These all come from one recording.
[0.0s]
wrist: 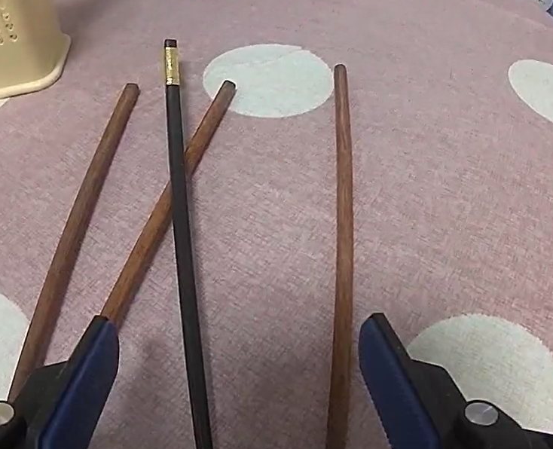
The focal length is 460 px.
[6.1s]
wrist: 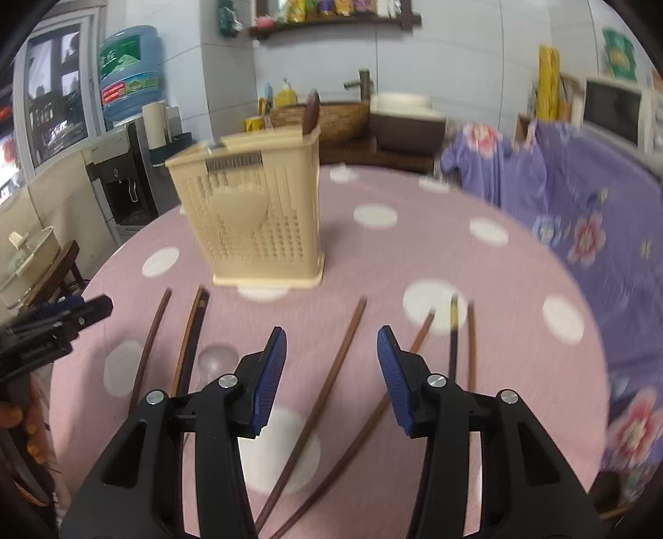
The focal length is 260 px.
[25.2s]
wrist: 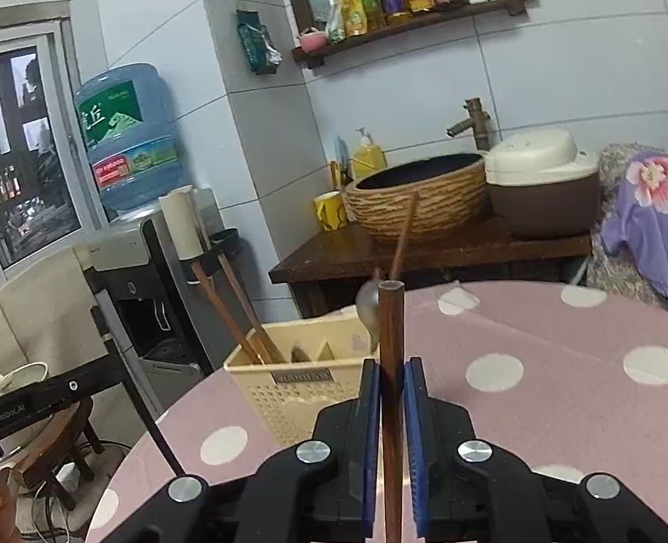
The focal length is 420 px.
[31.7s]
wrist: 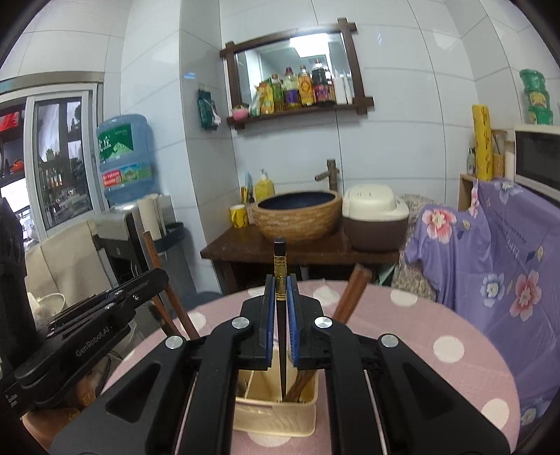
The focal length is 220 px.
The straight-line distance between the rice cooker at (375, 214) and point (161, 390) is 65.2 centimetres.
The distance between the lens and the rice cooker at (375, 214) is 60.4 centimetres.
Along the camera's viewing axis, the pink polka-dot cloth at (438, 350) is 26.8 centimetres out.
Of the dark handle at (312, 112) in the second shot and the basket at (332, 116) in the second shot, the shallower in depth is the dark handle.
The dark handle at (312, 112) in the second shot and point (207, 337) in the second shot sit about 24.0 centimetres from each other.
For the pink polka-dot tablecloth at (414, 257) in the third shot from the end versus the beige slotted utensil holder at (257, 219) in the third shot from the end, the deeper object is the pink polka-dot tablecloth.
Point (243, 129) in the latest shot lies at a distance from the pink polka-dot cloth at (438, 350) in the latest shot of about 125.4 centimetres.
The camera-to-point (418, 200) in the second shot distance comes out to 43.6 centimetres.
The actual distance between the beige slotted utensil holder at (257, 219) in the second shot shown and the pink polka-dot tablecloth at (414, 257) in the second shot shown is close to 19.4 centimetres.
